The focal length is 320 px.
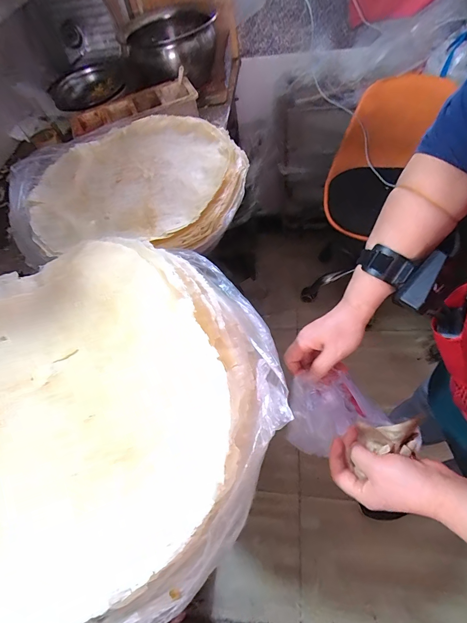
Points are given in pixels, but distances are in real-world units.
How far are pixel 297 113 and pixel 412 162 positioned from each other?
2.534 feet

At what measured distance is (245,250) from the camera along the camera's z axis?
1407mm

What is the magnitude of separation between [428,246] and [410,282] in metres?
0.05

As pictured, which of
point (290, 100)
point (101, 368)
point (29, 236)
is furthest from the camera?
point (290, 100)

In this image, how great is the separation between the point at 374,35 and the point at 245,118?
1.359 feet

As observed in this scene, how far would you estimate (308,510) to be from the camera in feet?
3.22

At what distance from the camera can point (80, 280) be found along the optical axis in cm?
39.4

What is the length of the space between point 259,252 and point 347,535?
1.08m

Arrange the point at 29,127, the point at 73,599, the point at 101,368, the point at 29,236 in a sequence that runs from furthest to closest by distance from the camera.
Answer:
the point at 29,127
the point at 29,236
the point at 101,368
the point at 73,599

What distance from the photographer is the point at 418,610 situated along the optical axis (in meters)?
0.83

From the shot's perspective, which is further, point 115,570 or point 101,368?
point 101,368

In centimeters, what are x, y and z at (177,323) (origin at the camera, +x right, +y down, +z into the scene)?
(-5.5, 1.2, 30.8)

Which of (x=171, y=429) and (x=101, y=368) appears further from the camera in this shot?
(x=101, y=368)

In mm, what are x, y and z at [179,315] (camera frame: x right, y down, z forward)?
(-52, 4, 306)

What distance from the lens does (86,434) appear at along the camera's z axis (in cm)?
31.6

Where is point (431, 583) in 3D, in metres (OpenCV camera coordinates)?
(0.532, 0.732, 0.852)

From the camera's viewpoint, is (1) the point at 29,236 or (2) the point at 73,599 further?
(1) the point at 29,236

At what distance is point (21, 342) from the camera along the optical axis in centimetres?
37.6

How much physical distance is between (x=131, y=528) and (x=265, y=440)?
5.04 inches

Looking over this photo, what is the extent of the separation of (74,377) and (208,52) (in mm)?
906

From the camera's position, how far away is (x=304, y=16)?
0.90 m

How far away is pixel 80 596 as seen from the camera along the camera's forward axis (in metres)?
0.22

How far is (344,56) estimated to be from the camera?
0.94 metres
